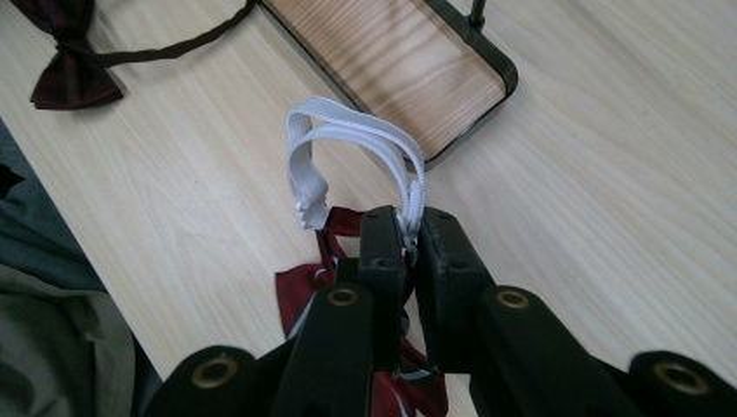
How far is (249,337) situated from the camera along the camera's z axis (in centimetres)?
26.8

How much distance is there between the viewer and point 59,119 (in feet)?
1.01

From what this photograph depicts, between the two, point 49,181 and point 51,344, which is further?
point 51,344

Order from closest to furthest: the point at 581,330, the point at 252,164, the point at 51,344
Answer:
the point at 581,330 < the point at 252,164 < the point at 51,344

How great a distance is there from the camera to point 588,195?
26.2 centimetres

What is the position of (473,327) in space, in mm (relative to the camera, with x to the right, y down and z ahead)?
(20, 23, 72)

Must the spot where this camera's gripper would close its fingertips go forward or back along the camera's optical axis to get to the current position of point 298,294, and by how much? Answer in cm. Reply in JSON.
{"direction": "forward", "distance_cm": 14.7}

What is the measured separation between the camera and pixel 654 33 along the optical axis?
0.905 feet

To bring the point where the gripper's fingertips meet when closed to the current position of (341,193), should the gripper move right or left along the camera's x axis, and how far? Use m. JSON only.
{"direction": "left", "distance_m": 0.028}

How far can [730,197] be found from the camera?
254 millimetres

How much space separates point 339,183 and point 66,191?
21.9cm

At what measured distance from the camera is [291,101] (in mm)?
292

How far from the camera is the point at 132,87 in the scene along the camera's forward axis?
1.008 feet

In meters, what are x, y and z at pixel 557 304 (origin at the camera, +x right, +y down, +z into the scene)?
(0.128, 0.065, 0.254)

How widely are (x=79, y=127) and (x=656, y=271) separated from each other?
44.6 centimetres

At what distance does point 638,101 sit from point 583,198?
0.08 metres

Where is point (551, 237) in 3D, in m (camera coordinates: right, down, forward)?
(0.127, 0.020, 0.261)

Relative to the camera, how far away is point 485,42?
0.26 meters

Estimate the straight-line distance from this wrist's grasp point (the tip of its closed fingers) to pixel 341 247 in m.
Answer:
0.16

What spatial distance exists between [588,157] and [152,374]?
422mm

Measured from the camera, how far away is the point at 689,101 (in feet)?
0.87

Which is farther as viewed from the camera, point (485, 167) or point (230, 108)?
point (230, 108)

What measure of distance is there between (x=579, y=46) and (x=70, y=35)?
385 mm

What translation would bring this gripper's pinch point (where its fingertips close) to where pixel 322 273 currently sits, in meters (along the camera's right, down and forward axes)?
(-0.040, 0.039, 0.151)

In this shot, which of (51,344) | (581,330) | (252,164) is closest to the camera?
(581,330)

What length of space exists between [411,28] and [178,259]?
0.804 feet

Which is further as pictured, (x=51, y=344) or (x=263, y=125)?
(x=51, y=344)
